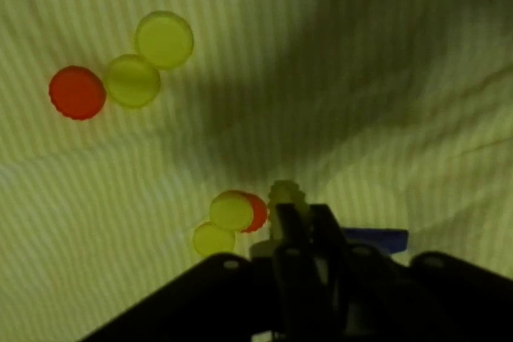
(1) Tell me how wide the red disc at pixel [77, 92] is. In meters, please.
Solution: 0.033 meters
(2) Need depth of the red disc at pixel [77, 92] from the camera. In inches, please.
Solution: 10.5 inches
